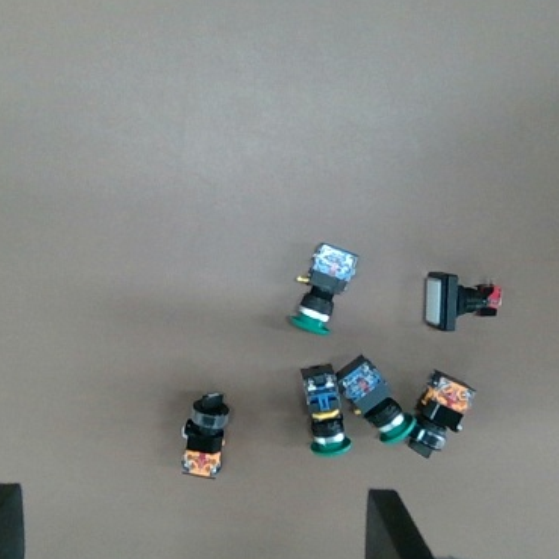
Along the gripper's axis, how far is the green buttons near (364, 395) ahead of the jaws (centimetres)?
About 35.5 cm.
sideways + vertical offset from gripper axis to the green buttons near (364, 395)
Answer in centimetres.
Right: 12.7 cm, then down: 7.9 cm.
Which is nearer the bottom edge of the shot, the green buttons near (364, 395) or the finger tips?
The finger tips.
